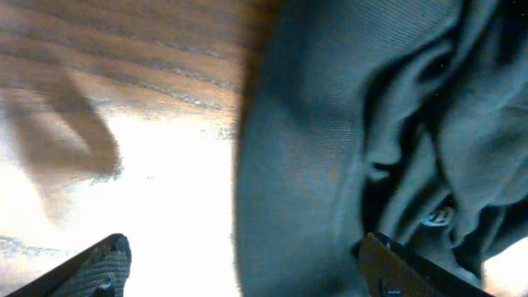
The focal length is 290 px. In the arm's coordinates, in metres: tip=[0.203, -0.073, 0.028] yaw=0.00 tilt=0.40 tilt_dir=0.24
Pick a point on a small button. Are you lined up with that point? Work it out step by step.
Small button: pixel (434, 218)
Going straight down, the gripper lands at: (209, 188)
Error right in the picture ≈ 0.137 m
Error up in the picture ≈ -0.039 m
Picture right, in the arm's axes = (cos(yaw), sin(yaw)) = (cos(0.00), sin(0.00)) = (1.000, 0.000)
Picture up, in the arm's axes = (-sin(yaw), cos(yaw)) = (0.000, 1.000)
Move = error right · picture right + error up · picture up = 0.137 · (1.000, 0.000) + (-0.039) · (0.000, 1.000) = (0.137, -0.039) m
New position = tip + move = (0.203, -0.073) + (0.137, -0.039) = (0.340, -0.112) m
Distance to move = √(0.137² + (-0.039)²) = 0.142 m
Lined up (within 0.02 m)? 0.142 ≥ 0.02, so no
